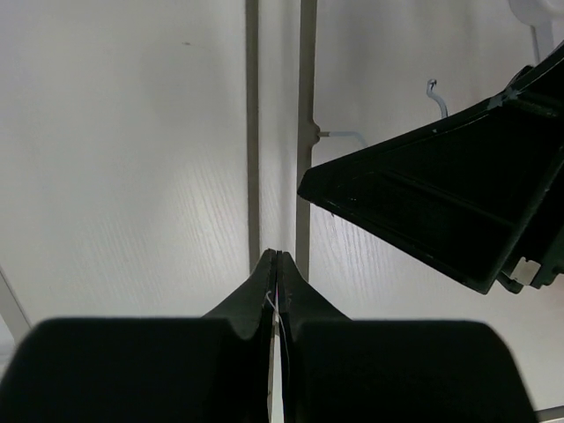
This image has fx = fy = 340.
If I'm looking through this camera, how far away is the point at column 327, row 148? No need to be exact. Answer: approx. 12 inches
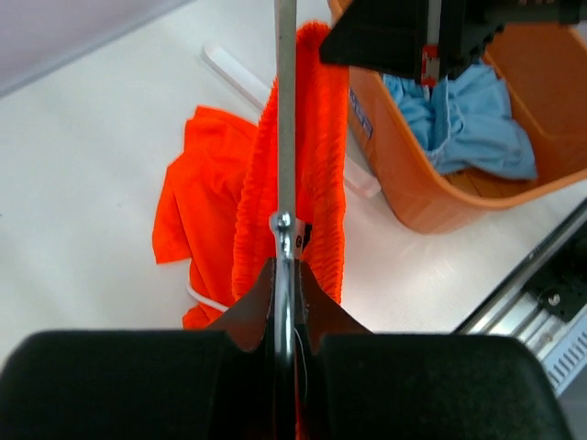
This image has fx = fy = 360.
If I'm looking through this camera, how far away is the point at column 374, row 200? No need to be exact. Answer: approx. 21 inches
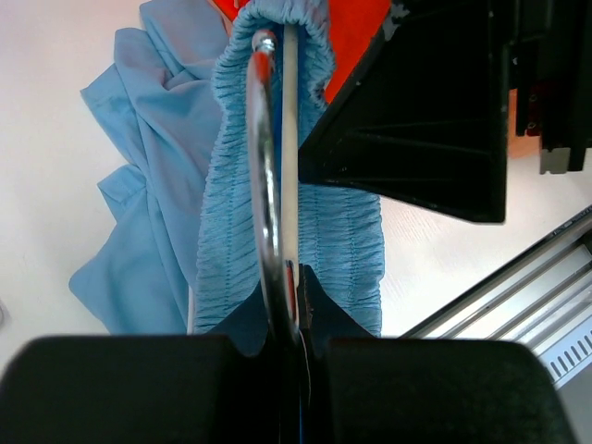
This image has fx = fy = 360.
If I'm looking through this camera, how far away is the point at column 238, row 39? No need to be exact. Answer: approx. 5 inches
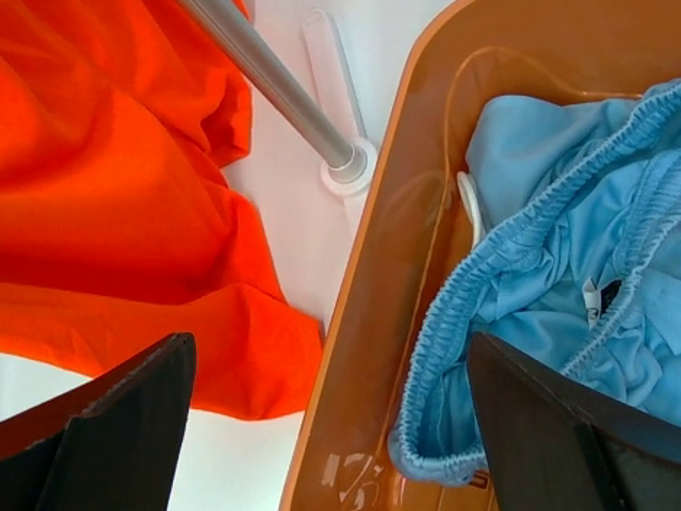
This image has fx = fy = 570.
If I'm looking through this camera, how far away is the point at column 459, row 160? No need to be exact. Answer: approx. 17 inches
